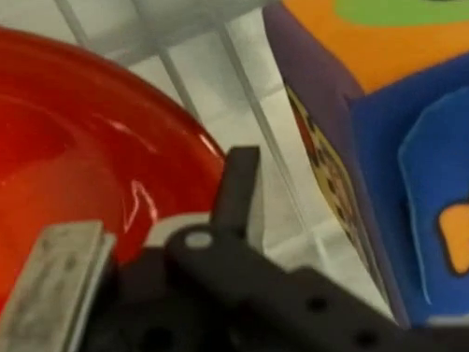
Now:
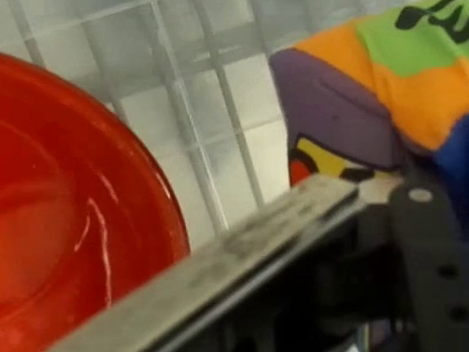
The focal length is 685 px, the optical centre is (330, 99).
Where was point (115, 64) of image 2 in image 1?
[157, 10]
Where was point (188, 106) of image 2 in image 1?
[242, 52]
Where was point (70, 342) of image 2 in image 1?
on the gripper
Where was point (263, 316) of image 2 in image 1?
on the gripper
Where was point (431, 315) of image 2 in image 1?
on the gripper
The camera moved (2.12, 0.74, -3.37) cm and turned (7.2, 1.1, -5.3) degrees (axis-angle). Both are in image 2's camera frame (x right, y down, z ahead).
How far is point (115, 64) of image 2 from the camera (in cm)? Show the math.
Match in image 1: (157, 10)
Lens distortion: small
Corrected for the turn = (157, 10) rotated by (-7.2, -1.1, 5.3) degrees = (150, 80)
Shift in x = 150 - 115 = 35 px
Pixels from centre = 150 - 330 = -180 px
Depth = (focal length * move right - pixels from centre * move ahead) / shift = (685 * 2.12 - (-180) * (-3.37)) / 35 = (1452.2 - 606.6) / 35 = 845.6 / 35 = 24.2 cm
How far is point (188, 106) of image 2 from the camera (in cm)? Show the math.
Match in image 1: (242, 52)
Lens distortion: small
Corrected for the turn = (242, 52) rotated by (-7.2, -1.1, 5.3) degrees = (229, 130)
Shift in x = 229 - 188 = 41 px
Pixels from centre = 229 - 330 = -101 px
Depth = (focal length * move right - pixels from centre * move ahead) / shift = (685 * 2.12 - (-101) * (-3.37)) / 41 = (1452.2 - 340.37) / 41 = 1111.83 / 41 = 27.1 cm
